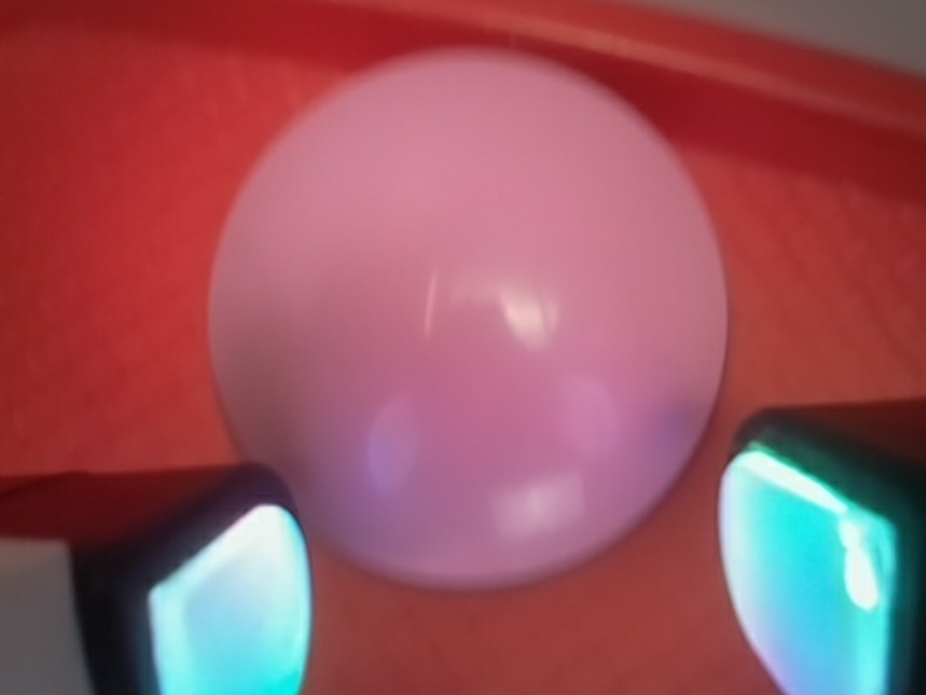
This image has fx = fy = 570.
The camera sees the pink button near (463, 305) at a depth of 7 cm.
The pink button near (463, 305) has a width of 7 cm.
